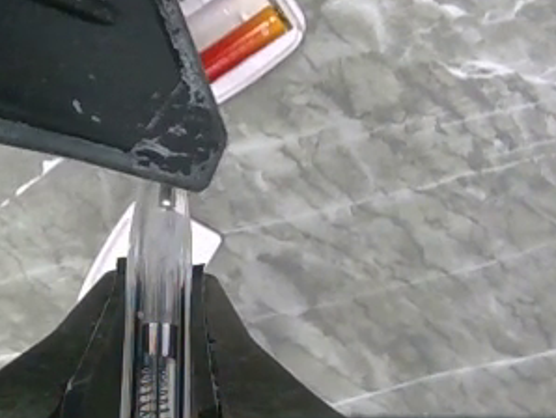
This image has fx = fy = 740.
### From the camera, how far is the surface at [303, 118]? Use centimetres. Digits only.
25.7

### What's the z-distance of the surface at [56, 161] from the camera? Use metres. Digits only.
0.251

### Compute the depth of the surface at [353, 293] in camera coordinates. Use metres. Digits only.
0.275

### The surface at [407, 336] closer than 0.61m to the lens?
Yes.

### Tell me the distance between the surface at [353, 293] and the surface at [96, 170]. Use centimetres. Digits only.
10.4

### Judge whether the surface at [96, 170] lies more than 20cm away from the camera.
Yes.

